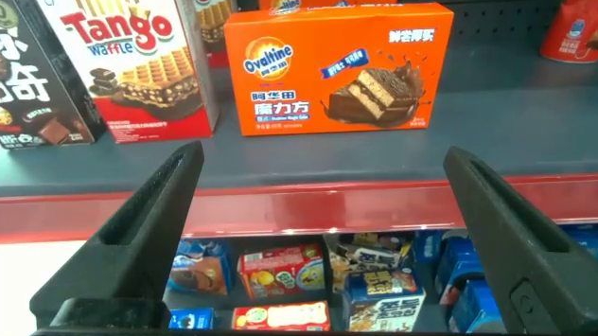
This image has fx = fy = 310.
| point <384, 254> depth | 19.3 inches |
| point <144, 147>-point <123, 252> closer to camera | Point <123, 252> |
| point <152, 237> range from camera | 3.3 inches |
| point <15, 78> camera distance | 10.3 inches |
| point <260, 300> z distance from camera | 23.4 inches |
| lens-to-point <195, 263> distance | 22.4 inches |
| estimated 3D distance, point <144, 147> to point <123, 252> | 9.4 inches |
